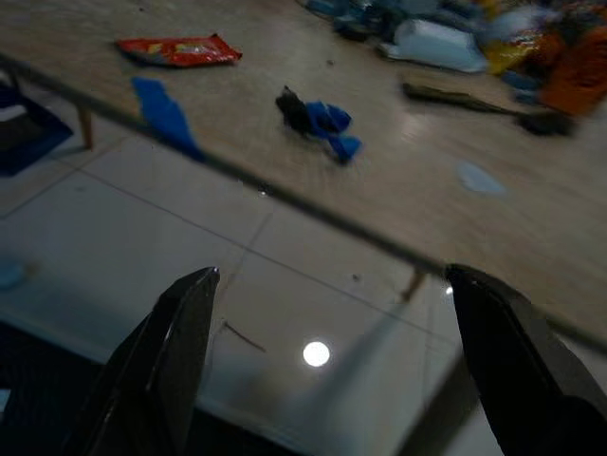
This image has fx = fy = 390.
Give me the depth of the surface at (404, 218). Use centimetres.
26.7 centimetres, roughly.
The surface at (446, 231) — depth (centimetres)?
Roughly 27.1 centimetres from the viewpoint.
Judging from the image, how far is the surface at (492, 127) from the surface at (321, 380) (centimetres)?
They're about 70.0 centimetres apart.
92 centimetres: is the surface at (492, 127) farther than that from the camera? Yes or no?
No
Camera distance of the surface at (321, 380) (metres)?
The surface at (321, 380) sits about 0.910 metres away.
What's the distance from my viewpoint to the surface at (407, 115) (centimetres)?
It's 38.7 centimetres away.
